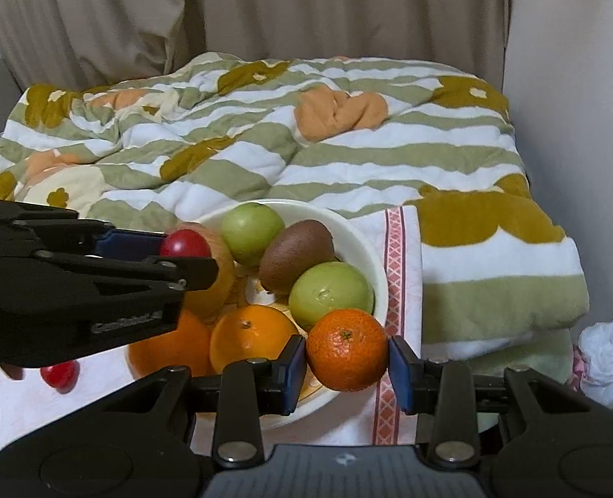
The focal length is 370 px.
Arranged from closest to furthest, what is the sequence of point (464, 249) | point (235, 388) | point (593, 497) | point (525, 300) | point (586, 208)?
point (593, 497), point (235, 388), point (525, 300), point (464, 249), point (586, 208)

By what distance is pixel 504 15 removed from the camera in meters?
0.886

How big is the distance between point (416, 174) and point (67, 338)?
2.113ft

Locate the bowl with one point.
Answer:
(373, 268)

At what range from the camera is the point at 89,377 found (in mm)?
266

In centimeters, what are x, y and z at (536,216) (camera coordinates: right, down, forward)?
(29.7, -4.4, 41.8)

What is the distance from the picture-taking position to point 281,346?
0.705 feet

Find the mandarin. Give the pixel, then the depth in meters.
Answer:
(347, 351), 0.130 meters

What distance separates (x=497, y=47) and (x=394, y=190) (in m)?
0.864

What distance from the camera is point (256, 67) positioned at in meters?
1.130

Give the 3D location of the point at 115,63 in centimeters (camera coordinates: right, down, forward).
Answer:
(-78.3, -73.9, 121.9)

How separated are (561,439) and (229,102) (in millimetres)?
1051

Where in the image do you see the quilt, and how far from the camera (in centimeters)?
[348,164], 72.7 centimeters

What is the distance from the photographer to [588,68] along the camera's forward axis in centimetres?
53.4

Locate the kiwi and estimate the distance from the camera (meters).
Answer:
(296,255), 0.262 meters

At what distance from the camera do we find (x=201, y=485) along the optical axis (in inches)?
1.93

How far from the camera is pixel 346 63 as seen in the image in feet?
3.561

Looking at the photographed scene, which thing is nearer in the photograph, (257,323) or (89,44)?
(257,323)

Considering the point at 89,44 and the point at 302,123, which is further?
the point at 89,44

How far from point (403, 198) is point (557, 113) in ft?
1.794

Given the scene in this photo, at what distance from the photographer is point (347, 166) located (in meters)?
0.723
